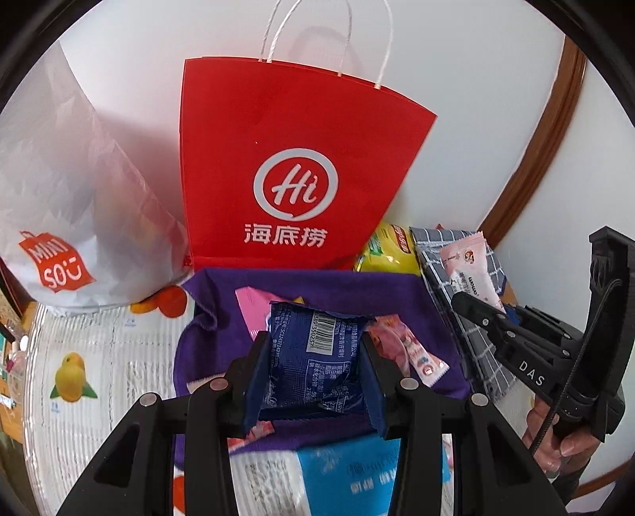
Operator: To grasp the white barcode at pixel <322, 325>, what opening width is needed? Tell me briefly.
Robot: I'd estimate 12 millimetres.
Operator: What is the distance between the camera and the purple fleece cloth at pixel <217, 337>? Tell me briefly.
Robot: Maybe 261 millimetres.
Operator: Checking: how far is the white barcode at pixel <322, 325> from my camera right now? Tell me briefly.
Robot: I'd estimate 119 millimetres.
